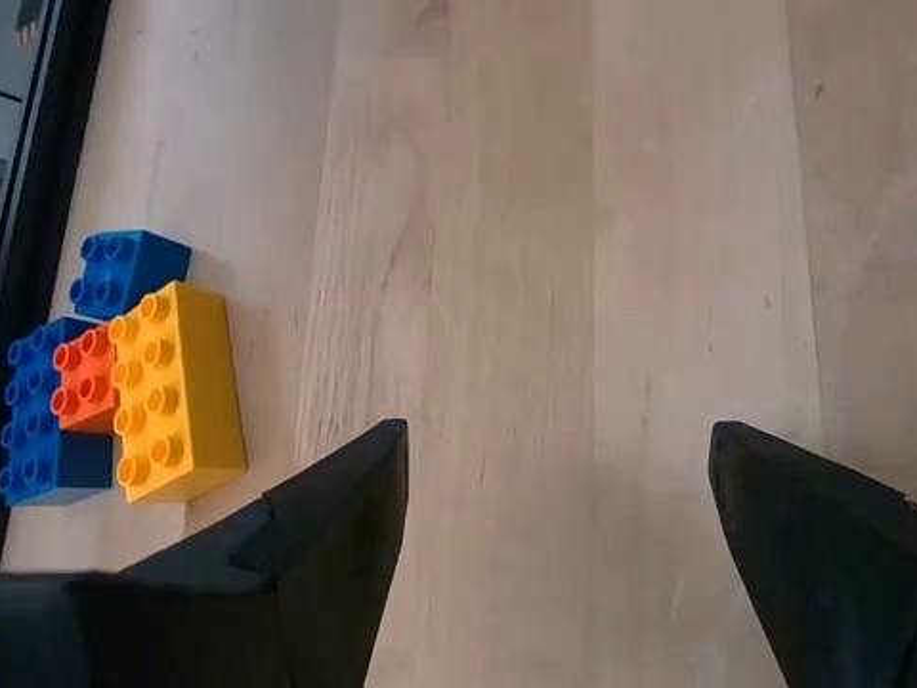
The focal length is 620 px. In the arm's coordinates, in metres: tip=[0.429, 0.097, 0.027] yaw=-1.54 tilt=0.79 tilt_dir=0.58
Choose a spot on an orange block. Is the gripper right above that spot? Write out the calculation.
Orange block: pixel (83, 400)
Where the gripper would land: (617, 474)
Gap right in the picture: about -0.174 m
Gap up in the picture: about 0.030 m
Picture right, in the arm's axes = (cos(yaw), sin(yaw)) = (cos(-1.54), sin(-1.54)) = (0.031, -1.000)
Picture up, in the arm's axes = (-sin(yaw), cos(yaw)) = (1.000, 0.031)
Move = gap right * picture right + gap up * picture up = -0.174 * (0.031, -1.000) + 0.030 * (1.000, 0.031) = (0.025, 0.175) m
Target = tip + move = (0.429, 0.097) + (0.025, 0.175) = (0.454, 0.272) m
Distance to move = sqrt(0.025^2 + 0.175^2) = 0.177 m
Lined up (within 0.02 m)? 0.177 >= 0.02, so no
